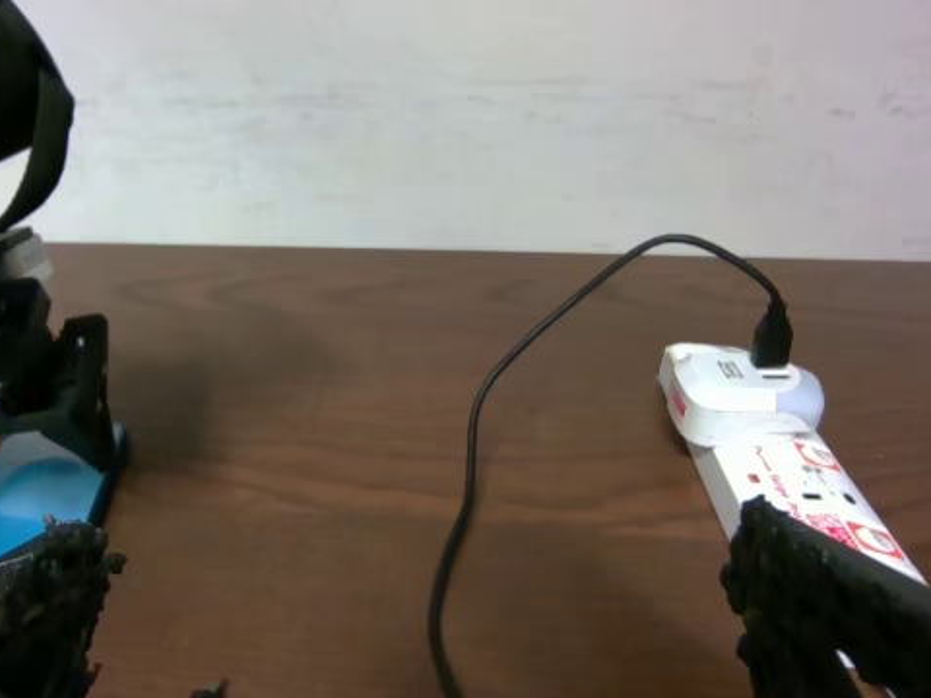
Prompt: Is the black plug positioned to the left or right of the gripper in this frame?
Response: right

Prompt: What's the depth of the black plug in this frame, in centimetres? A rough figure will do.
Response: 32

